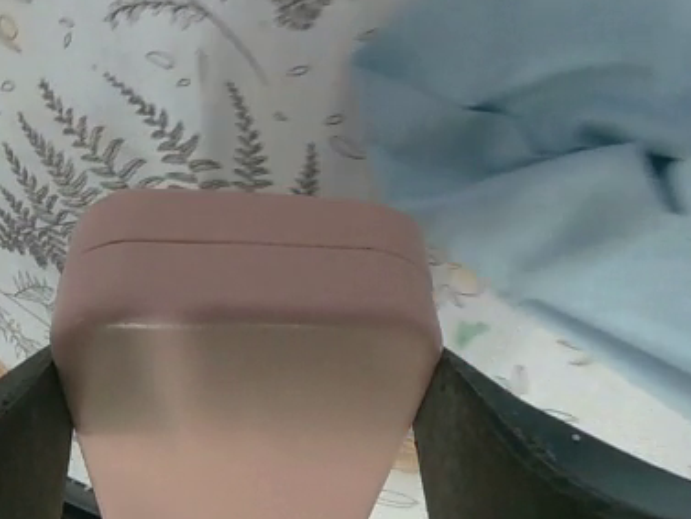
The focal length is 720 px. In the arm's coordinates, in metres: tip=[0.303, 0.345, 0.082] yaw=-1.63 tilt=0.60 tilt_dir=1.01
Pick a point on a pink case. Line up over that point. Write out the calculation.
Pink case: pixel (248, 343)
Going straight down, the gripper lands at: (240, 363)
Error right in the image ≈ 0.011 m
Error up in the image ≈ 0.021 m
Image right, in the arm's axes = (cos(yaw), sin(yaw)) = (cos(-1.63), sin(-1.63)) = (-0.059, -0.998)
Image up, in the arm's axes = (-sin(yaw), cos(yaw)) = (0.998, -0.059)
Move = error right × image right + error up × image up = 0.011 × (-0.059, -0.998) + 0.021 × (0.998, -0.059) = (0.020, -0.012) m
New position = tip + move = (0.303, 0.345) + (0.020, -0.012) = (0.323, 0.333) m
Distance to move = √(0.020² + (-0.012)²) = 0.023 m
Lined up to begin with (within 0.02 m)? 0.023 ≥ 0.02, so no
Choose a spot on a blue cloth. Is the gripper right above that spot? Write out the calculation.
Blue cloth: pixel (565, 123)
Going straight down, the gripper lands at: (240, 363)
Error right in the image ≈ 0.043 m
Error up in the image ≈ 0.038 m
Image right, in the arm's axes = (cos(yaw), sin(yaw)) = (cos(-1.63), sin(-1.63)) = (-0.059, -0.998)
Image up, in the arm's axes = (-sin(yaw), cos(yaw)) = (0.998, -0.059)
Move = error right × image right + error up × image up = 0.043 × (-0.059, -0.998) + 0.038 × (0.998, -0.059) = (0.035, -0.045) m
New position = tip + move = (0.303, 0.345) + (0.035, -0.045) = (0.338, 0.300) m
Distance to move = √(0.035² + (-0.045)²) = 0.057 m
Lined up (within 0.02 m)? 0.057 ≥ 0.02, so no
